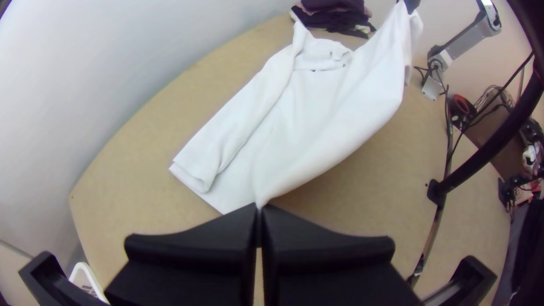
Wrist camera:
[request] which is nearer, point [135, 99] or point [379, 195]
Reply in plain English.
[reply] Pretty sure it's point [379, 195].
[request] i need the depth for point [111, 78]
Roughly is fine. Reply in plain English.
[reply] 41 cm, roughly.
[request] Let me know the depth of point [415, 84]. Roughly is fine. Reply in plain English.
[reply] Roughly 41 cm from the viewpoint.
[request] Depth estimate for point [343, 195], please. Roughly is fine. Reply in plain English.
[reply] The camera is 30 cm from point [343, 195].
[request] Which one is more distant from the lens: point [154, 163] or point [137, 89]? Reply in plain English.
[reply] Point [137, 89], it's more distant.
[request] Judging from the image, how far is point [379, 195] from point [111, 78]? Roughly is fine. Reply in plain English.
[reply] Approximately 70 cm.
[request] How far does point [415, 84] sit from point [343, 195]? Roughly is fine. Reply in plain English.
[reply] Estimated: 45 cm.
